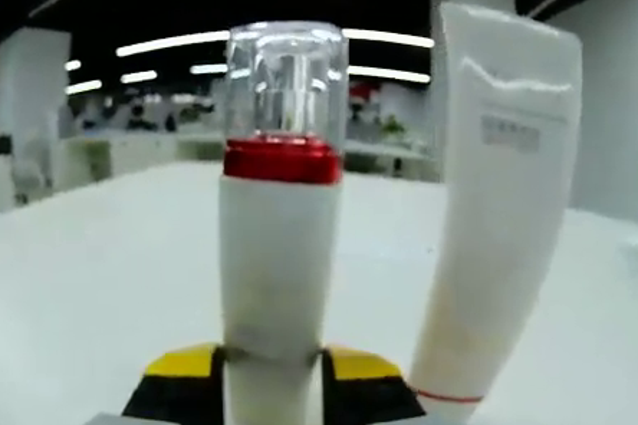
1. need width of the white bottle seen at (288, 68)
0.038 m.
